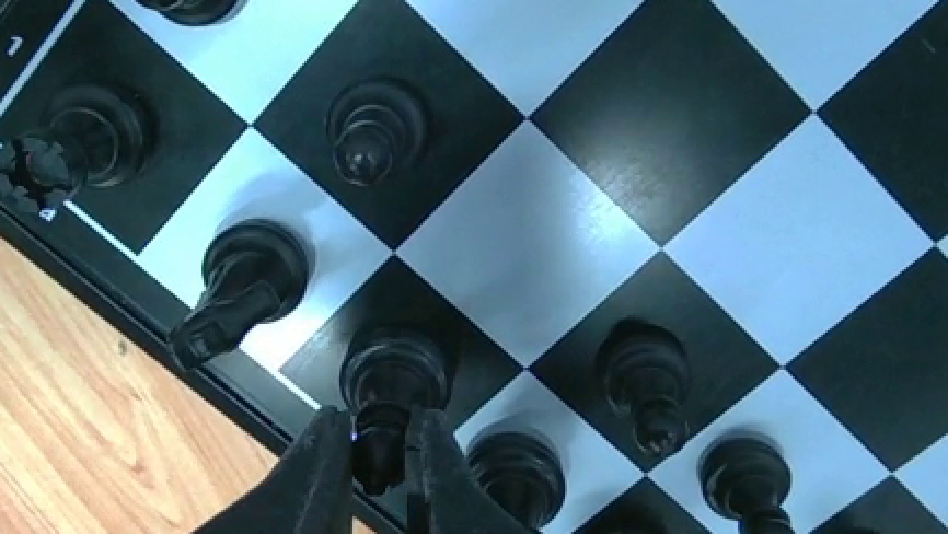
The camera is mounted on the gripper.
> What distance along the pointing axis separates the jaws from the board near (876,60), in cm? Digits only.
3.9
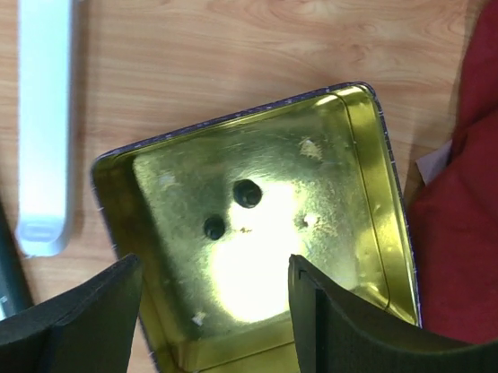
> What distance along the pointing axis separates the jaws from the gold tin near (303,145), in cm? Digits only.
12.6
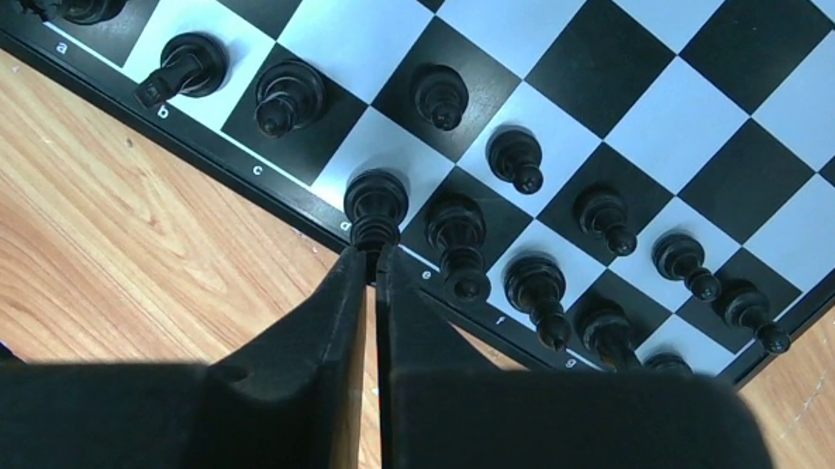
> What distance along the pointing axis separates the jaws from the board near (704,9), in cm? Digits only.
6.4
